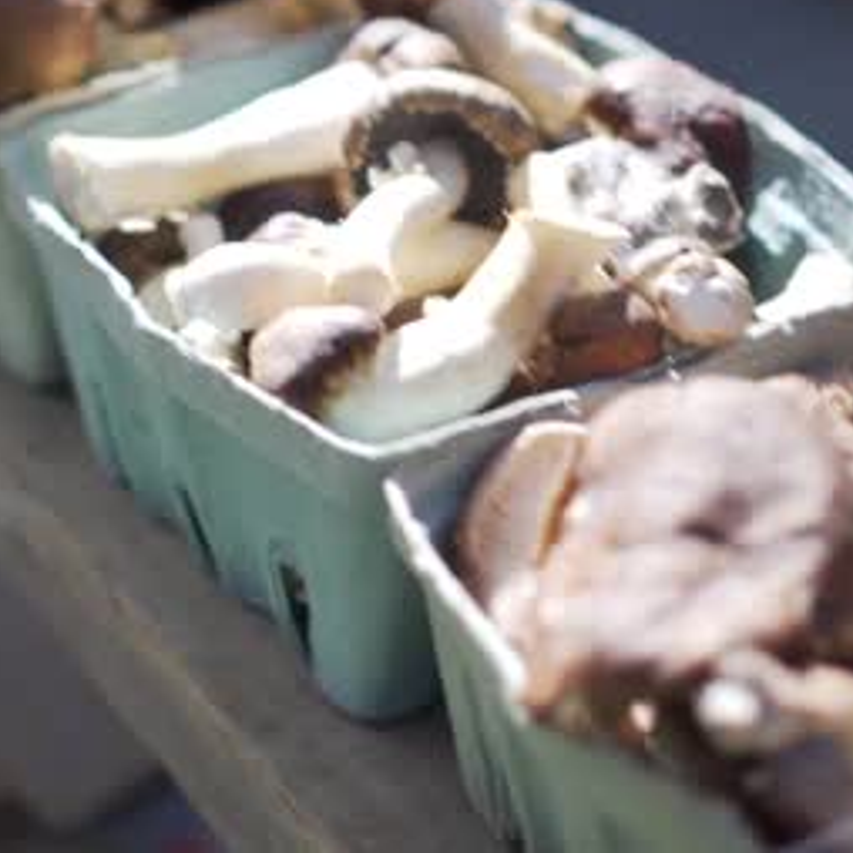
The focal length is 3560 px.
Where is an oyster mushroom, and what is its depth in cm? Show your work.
Location: (693, 545)
Endpoints: (522, 693), (837, 418)
Size in pixels = sqrt((837 - 522)^2 + (693 - 418)^2) = 418 px
True size: about 5.4 cm
Distance = focal length * true size / size in pixels = 3560 * 5.4 / 418 = 46.0 cm
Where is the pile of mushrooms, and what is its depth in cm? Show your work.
Location: (434, 233)
Endpoints: (78, 226), (851, 266)
Size in pixels = sqrt((851 - 78)^2 + (266 - 226)^2) = 774 px
True size: about 11.9 cm
Distance = focal length * true size / size in pixels = 3560 * 11.9 / 774 = 54.7 cm
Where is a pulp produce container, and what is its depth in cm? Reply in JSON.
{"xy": [324, 478], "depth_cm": 51.0}
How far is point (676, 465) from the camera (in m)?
0.47
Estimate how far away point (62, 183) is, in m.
0.57
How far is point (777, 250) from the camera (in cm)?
55.8
